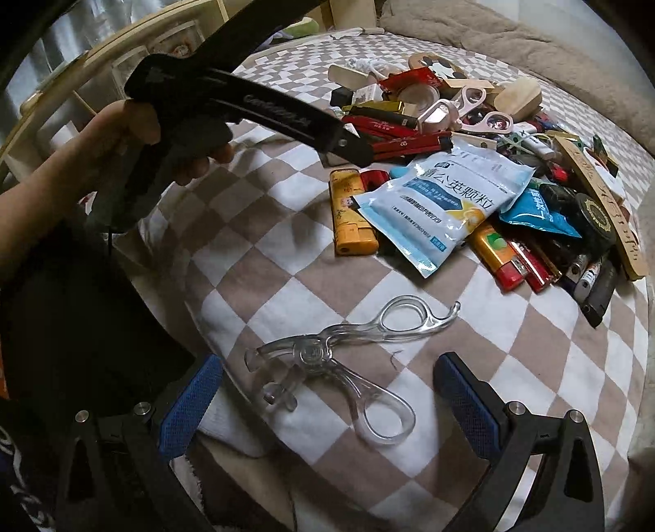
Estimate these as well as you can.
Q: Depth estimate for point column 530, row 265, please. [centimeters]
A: 12.1 cm.
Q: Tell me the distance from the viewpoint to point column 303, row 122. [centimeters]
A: 9.9 cm.
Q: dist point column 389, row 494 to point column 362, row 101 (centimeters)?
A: 35.6 cm.
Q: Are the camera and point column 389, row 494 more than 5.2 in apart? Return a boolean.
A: False
